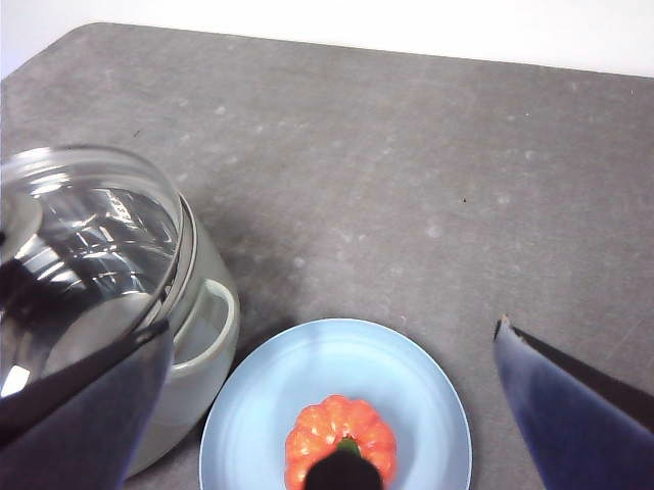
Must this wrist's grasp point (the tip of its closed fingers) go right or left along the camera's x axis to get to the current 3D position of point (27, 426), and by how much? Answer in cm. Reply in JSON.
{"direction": "left", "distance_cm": 4.9}

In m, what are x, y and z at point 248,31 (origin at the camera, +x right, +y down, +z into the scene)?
(-0.149, -0.367, 0.797)

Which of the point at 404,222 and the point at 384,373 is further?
the point at 404,222

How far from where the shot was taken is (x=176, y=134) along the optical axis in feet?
2.091

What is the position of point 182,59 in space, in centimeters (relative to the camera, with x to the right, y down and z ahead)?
(-25.3, -30.5, 76.6)

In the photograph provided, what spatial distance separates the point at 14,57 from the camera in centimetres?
105.2

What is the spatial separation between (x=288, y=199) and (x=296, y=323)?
165 mm

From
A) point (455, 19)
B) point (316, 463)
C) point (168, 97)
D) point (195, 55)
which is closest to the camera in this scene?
point (316, 463)

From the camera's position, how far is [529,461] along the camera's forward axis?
34.1cm

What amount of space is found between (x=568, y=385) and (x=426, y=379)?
29.0 cm

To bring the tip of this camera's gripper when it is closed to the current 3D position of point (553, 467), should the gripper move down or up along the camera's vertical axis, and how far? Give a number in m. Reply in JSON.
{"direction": "down", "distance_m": 0.023}

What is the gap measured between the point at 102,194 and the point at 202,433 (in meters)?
0.222

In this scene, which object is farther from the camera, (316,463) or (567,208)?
(567,208)

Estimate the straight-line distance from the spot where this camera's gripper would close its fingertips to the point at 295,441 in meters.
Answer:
0.210

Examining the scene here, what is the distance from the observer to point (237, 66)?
737 mm

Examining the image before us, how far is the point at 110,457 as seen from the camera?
9.7 centimetres

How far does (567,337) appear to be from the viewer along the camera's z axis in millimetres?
397

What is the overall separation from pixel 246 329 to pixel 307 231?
0.420ft

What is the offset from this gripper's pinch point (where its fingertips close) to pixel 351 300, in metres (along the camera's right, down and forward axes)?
(0.015, 0.029, 0.308)

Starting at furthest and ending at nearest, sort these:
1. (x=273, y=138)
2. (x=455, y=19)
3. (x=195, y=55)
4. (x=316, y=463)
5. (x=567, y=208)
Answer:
(x=195, y=55)
(x=455, y=19)
(x=273, y=138)
(x=567, y=208)
(x=316, y=463)

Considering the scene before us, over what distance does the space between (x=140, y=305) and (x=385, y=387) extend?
9.82 inches

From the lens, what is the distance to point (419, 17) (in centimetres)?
67.0

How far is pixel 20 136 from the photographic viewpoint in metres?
0.672

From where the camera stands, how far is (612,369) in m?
0.376

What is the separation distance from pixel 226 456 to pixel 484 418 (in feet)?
0.668

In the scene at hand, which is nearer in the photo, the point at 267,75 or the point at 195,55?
the point at 267,75

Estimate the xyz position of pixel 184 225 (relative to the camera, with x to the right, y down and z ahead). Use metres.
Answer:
(-0.113, -0.014, 0.346)
